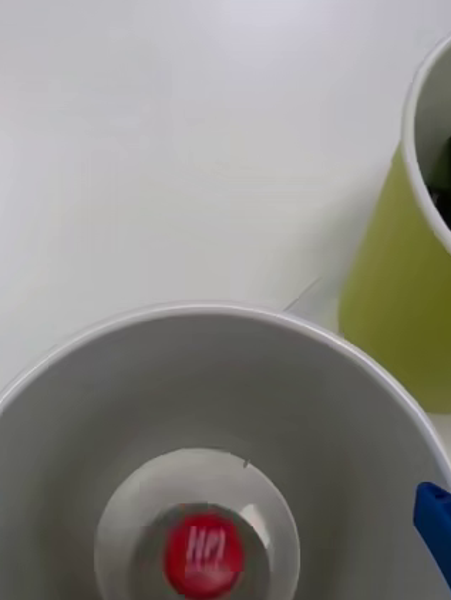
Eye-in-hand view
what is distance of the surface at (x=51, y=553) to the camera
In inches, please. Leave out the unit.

11.9

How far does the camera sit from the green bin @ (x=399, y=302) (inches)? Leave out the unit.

13.3

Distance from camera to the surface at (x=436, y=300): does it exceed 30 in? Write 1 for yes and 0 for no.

0

